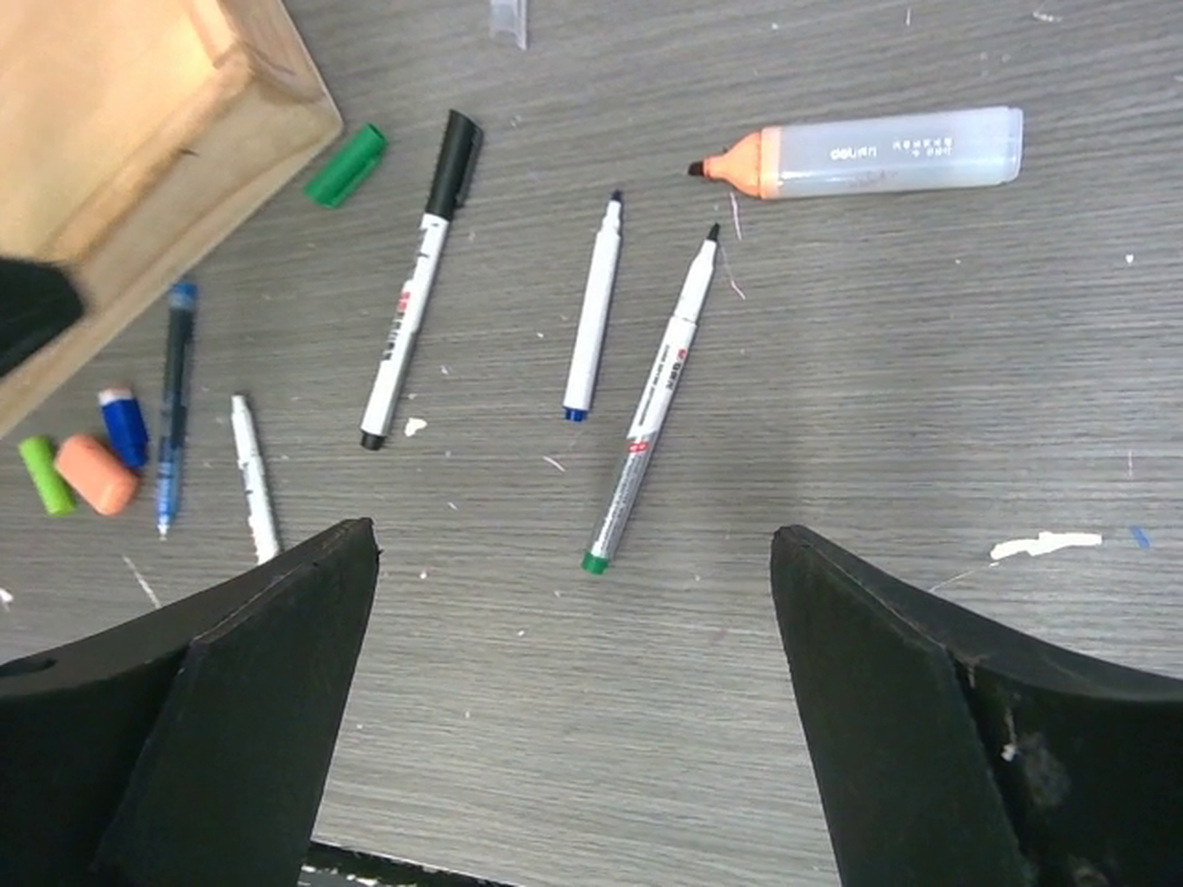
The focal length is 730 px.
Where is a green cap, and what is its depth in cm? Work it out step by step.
Pixel: (355, 161)
Edges: (317, 202), (382, 133)
Apparent span = √((382 − 317)² + (202 − 133)²) = 95 px
True span ≈ 4.0 cm
Depth = focal length × true span / apparent span = 730 × 4.0 / 95 = 30.7 cm
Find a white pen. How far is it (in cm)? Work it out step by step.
Pixel: (601, 276)
Edges: (573, 421), (619, 192)
Apparent span = √((619 − 573)² + (421 − 192)²) = 234 px
True span ≈ 8.7 cm
Depth = focal length × true span / apparent span = 730 × 8.7 / 234 = 27.1 cm
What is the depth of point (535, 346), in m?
0.288
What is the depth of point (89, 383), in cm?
37.1
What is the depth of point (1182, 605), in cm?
22.0
